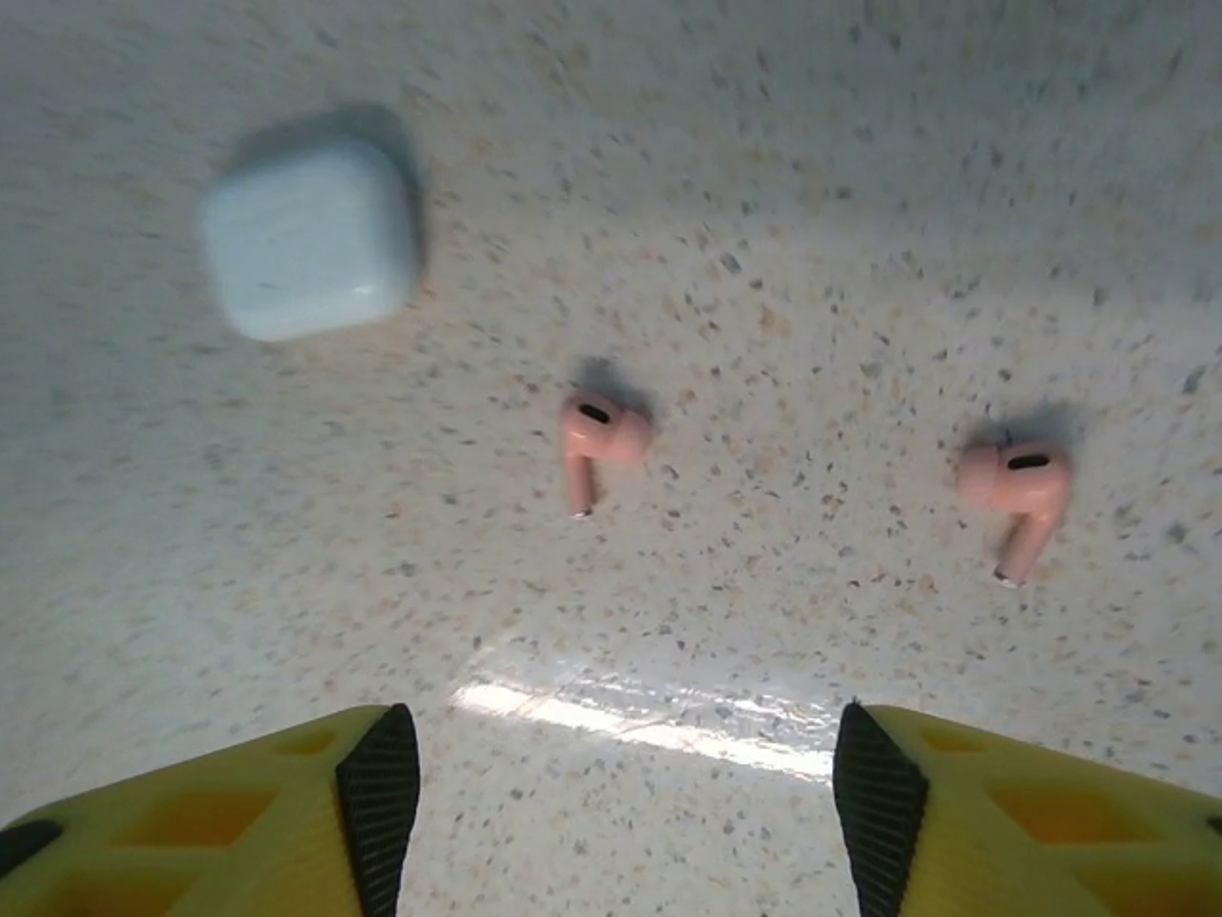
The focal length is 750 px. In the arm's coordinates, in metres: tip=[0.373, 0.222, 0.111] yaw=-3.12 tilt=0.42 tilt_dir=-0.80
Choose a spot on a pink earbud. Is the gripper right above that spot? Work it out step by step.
Pink earbud: at (598, 436)
Spot straight below the gripper: (738, 546)
Gap right in the picture ~ -0.032 m
Gap up in the picture ~ 0.028 m
Picture right, in the arm's axes = (cos(yaw), sin(yaw)) = (cos(-3.12), sin(-3.12)) = (-1.000, -0.022)
Picture up, in the arm's axes = (-sin(yaw), cos(yaw)) = (0.022, -1.000)
Move = gap right * picture right + gap up * picture up = -0.032 * (-1.000, -0.022) + 0.028 * (0.022, -1.000) = (0.033, -0.027) m
New position = tip + move = (0.373, 0.222) + (0.033, -0.027) = (0.406, 0.195) m
Length of the move = sqrt(0.033**2 + (-0.027)**2) = 0.043 m
Lined up (within 0.02 m)? 0.043 >= 0.02, so no
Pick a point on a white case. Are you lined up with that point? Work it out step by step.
White case: at (312, 239)
Spot straight below the gripper: (738, 546)
Gap right in the picture ~ -0.101 m
Gap up in the picture ~ 0.075 m
Picture right, in the arm's axes = (cos(yaw), sin(yaw)) = (cos(-3.12), sin(-3.12)) = (-1.000, -0.022)
Picture up, in the arm's axes = (-sin(yaw), cos(yaw)) = (0.022, -1.000)
Move = gap right * picture right + gap up * picture up = -0.101 * (-1.000, -0.022) + 0.075 * (0.022, -1.000) = (0.103, -0.073) m
New position = tip + move = (0.373, 0.222) + (0.103, -0.073) = (0.476, 0.149) m
Length of the move = sqrt(0.103**2 + (-0.073)**2) = 0.126 m
Lined up (within 0.02 m)? 0.126 >= 0.02, so no
